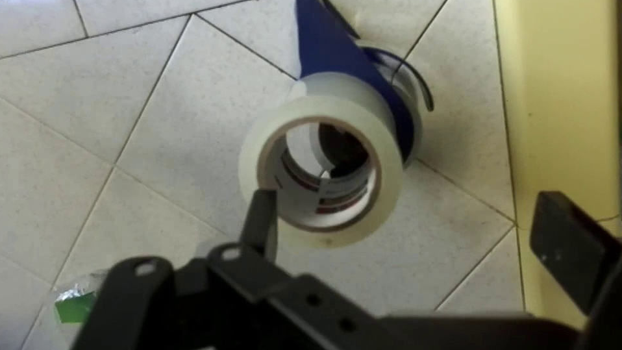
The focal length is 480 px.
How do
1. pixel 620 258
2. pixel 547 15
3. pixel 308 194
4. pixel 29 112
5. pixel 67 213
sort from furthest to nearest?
pixel 67 213
pixel 29 112
pixel 547 15
pixel 308 194
pixel 620 258

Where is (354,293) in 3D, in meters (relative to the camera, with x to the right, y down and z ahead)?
(0.027, 0.074, 0.304)

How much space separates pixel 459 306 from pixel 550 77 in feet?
0.480

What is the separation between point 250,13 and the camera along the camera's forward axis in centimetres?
24.8

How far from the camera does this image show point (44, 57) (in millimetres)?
272

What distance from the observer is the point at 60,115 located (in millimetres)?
285

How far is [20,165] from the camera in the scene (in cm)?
30.1

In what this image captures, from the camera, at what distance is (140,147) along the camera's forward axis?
0.936 feet

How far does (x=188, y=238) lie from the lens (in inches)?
12.02

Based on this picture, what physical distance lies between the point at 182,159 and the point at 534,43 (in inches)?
7.94

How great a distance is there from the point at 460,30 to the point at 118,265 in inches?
7.81

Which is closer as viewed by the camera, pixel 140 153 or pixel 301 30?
pixel 301 30

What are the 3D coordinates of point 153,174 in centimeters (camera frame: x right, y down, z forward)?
(-9.6, -0.1, 29.1)

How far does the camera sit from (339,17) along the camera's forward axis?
0.796 ft

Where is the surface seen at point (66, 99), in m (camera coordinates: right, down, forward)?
(-0.144, -0.045, 0.280)

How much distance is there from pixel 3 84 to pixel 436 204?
0.264m

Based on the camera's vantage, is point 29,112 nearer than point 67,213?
Yes

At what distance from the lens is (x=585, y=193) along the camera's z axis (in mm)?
257

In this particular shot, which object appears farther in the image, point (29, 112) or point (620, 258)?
point (29, 112)

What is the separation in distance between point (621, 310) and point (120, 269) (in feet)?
0.337

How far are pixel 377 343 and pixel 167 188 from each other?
237mm

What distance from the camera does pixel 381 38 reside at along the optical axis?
0.244 meters

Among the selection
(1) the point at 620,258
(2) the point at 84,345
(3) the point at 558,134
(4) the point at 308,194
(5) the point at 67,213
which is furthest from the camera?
(5) the point at 67,213
